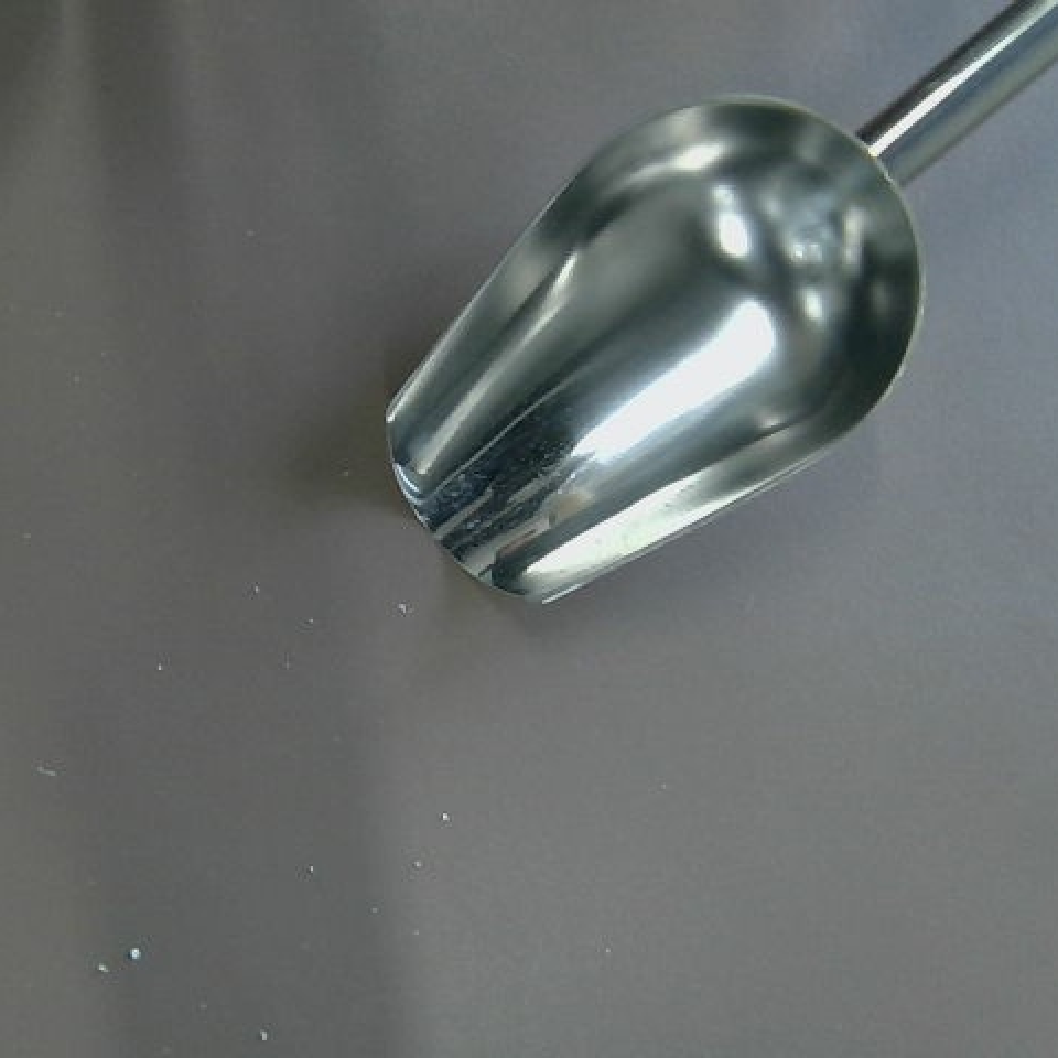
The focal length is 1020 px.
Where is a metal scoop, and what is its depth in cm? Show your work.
Pixel: (699, 314)
Edges: (632, 130), (892, 377)
Apparent size = √((892 - 632)² + (377 - 130)²) = 359 px
Actual size ≈ 9.3 cm
Depth = focal length · actual size / apparent size = 1020 · 9.3 / 359 = 26.4 cm
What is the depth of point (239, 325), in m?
0.30
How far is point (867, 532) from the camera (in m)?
0.29
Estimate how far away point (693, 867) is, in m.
0.30
